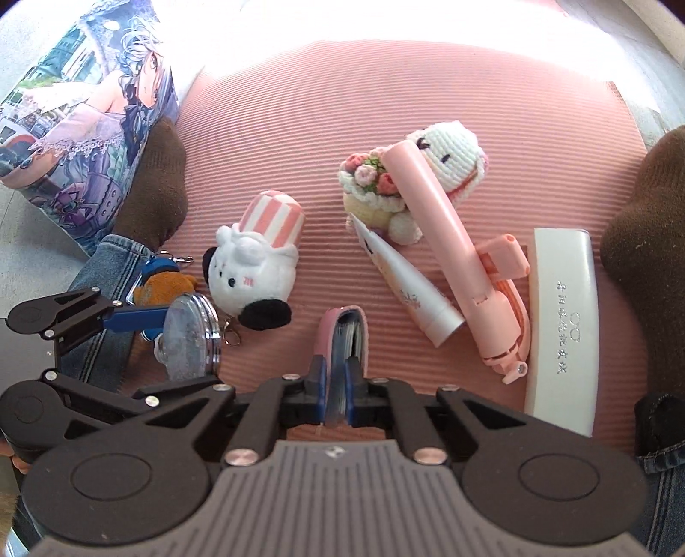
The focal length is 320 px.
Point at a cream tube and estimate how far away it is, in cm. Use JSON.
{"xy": [411, 291], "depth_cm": 21.2}
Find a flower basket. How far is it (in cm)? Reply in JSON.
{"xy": [367, 175], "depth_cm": 21.9}
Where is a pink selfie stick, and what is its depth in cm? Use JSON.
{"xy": [450, 249], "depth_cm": 19.5}
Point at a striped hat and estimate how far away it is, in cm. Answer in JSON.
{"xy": [273, 220], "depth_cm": 25.3}
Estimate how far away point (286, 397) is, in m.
0.091
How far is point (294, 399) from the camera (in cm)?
9.2
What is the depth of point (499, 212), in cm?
24.7
